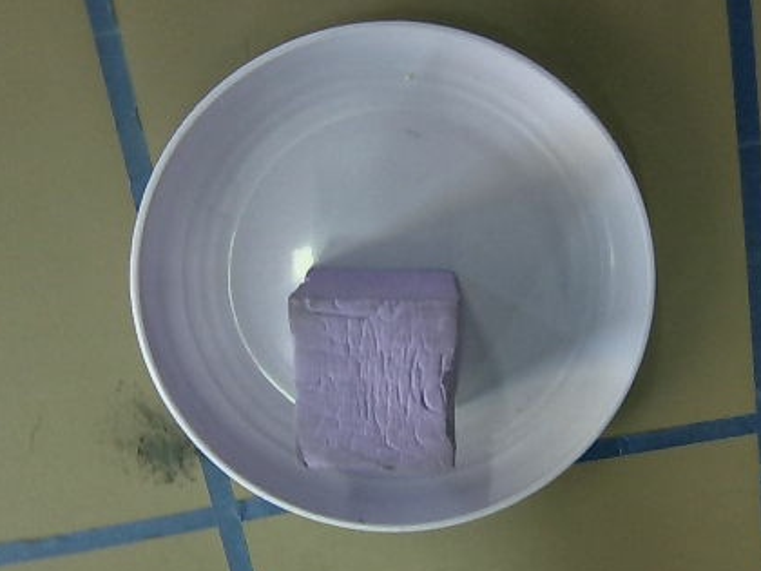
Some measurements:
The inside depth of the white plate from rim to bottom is 23 millimeters.
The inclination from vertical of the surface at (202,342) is 55 degrees.
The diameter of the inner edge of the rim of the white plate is 187 millimeters.
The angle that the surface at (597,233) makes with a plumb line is 52 degrees.
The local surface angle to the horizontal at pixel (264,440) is 41 degrees.
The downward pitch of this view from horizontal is 77 degrees.
